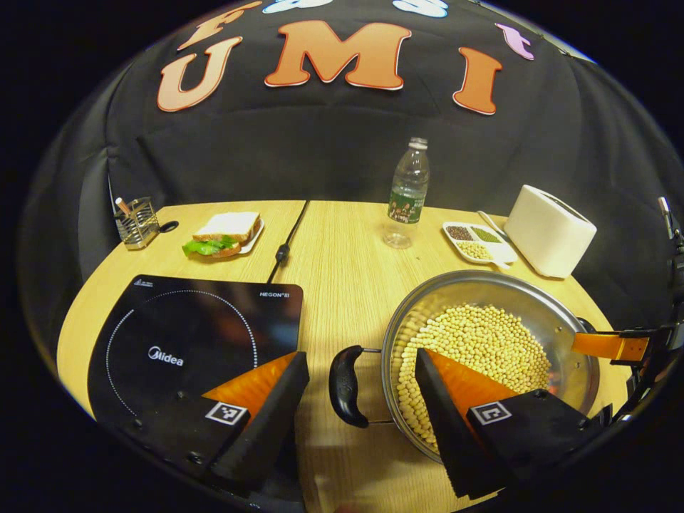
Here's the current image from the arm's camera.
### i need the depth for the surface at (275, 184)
about 23.1 in

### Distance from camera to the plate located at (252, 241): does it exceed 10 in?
yes

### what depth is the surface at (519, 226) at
about 16.8 in

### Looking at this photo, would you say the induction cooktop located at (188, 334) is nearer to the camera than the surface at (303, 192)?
yes

